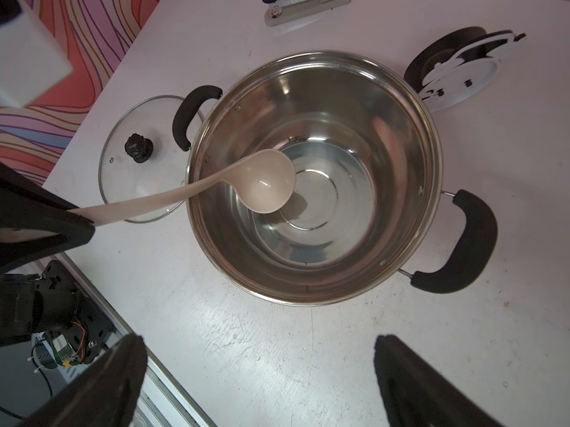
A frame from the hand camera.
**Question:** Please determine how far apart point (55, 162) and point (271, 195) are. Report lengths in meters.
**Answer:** 0.591

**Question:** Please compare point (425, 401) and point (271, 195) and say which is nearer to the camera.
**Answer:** point (425, 401)

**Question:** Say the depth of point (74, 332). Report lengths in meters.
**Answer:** 0.380

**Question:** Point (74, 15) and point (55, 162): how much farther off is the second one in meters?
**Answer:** 0.079

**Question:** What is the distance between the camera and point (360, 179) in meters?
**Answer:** 0.355

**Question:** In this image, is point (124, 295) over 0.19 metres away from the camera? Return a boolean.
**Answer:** True

